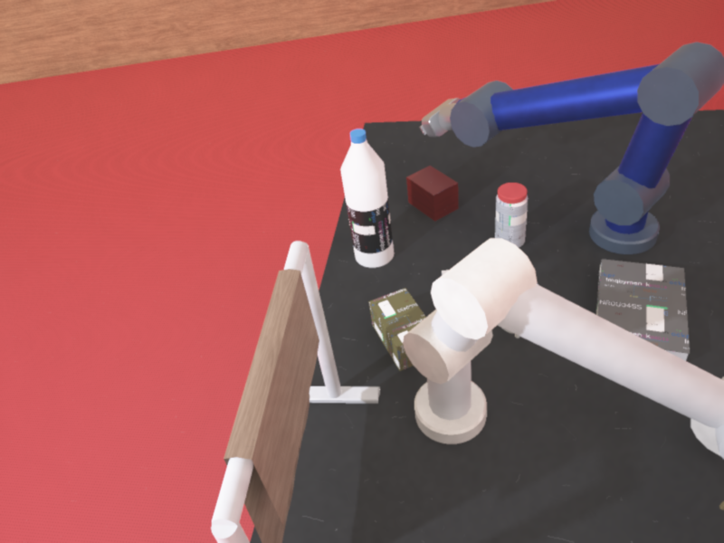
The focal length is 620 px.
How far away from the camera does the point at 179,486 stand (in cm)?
189.6

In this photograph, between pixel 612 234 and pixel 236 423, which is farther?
pixel 612 234

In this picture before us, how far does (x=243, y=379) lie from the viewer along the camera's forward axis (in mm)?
2177

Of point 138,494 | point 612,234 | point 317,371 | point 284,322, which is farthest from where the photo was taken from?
point 138,494

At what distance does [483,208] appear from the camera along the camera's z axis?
4.892 ft

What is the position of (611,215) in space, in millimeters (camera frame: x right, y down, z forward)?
(513, -115, 1285)

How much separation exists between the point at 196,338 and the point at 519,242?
142.3 cm

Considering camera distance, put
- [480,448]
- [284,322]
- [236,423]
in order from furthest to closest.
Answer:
[480,448] > [284,322] > [236,423]

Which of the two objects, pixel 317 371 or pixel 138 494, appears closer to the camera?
pixel 317 371

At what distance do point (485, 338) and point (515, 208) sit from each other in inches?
17.59

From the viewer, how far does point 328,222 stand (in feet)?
9.17

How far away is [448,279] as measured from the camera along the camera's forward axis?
2.510 ft

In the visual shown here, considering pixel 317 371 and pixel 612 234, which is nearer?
pixel 317 371

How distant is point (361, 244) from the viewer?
1.35 m

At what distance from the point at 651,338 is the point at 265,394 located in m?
0.74

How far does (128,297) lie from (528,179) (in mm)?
1749

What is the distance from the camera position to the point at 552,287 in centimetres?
127.1

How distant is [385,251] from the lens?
136.1cm

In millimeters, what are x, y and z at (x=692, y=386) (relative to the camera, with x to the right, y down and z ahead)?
(460, 160, 868)

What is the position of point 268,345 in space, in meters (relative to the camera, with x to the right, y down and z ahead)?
(-0.111, 0.088, 0.742)

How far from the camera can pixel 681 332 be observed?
110.3 cm

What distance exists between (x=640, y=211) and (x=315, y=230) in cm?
170.8

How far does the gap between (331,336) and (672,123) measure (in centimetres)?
73.1
